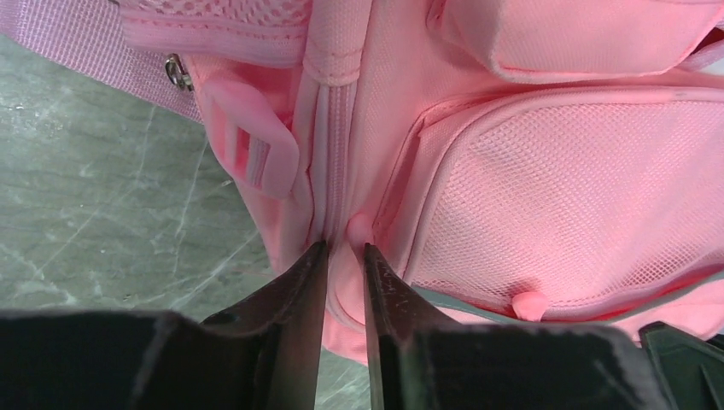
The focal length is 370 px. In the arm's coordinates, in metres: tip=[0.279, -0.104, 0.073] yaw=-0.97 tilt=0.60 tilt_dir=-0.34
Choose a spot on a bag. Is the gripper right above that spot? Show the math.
Bag: at (483, 134)
Where the gripper would land: (342, 246)
Gap right in the image ≈ 0.044 m
Gap up in the image ≈ 0.049 m
Image right, in the arm's axes = (cos(yaw), sin(yaw)) = (cos(-0.97), sin(-0.97)) = (0.565, -0.825)
Image up, in the arm's axes = (-sin(yaw), cos(yaw)) = (0.825, 0.565)
Move = gap right * image right + gap up * image up = 0.044 * (0.565, -0.825) + 0.049 * (0.825, 0.565) = (0.065, -0.009) m
New position = tip + move = (0.279, -0.104) + (0.065, -0.009) = (0.344, -0.113) m
Distance to move = sqrt(0.065^2 + (-0.009)^2) = 0.066 m
Lined up (within 0.02 m)? 0.066 >= 0.02, so no
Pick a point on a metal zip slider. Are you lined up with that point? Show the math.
Metal zip slider: at (174, 76)
Where the gripper would land: (342, 246)
Gap right in the image ≈ -0.045 m
Gap up in the image ≈ 0.061 m
Image right, in the arm's axes = (cos(yaw), sin(yaw)) = (cos(-0.97), sin(-0.97)) = (0.565, -0.825)
Image up, in the arm's axes = (-sin(yaw), cos(yaw)) = (0.825, 0.565)
Move = gap right * image right + gap up * image up = -0.045 * (0.565, -0.825) + 0.061 * (0.825, 0.565) = (0.025, 0.072) m
New position = tip + move = (0.279, -0.104) + (0.025, 0.072) = (0.304, -0.032) m
Distance to move = sqrt(0.025^2 + 0.072^2) = 0.076 m
Lined up (within 0.02 m)? 0.076 >= 0.02, so no
